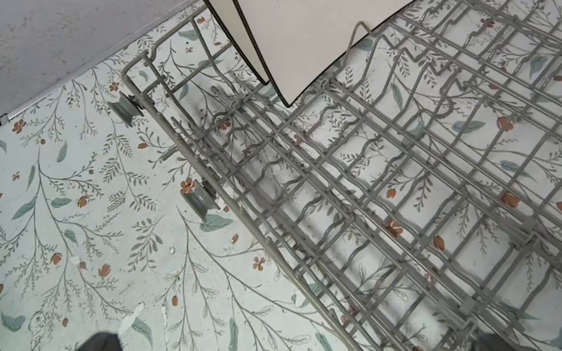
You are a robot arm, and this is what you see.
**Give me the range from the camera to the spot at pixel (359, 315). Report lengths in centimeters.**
Roughly 31.4 cm.

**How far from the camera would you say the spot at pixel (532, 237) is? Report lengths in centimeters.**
The camera is 30.2 cm from the spot at pixel (532, 237).

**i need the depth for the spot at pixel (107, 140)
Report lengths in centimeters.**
44.2 cm from the camera.

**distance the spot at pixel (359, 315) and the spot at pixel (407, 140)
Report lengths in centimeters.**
Approximately 16.1 cm.

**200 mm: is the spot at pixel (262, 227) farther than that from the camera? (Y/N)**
Y

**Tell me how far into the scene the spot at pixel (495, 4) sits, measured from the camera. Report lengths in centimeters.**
The camera is 41.2 cm from the spot at pixel (495, 4).

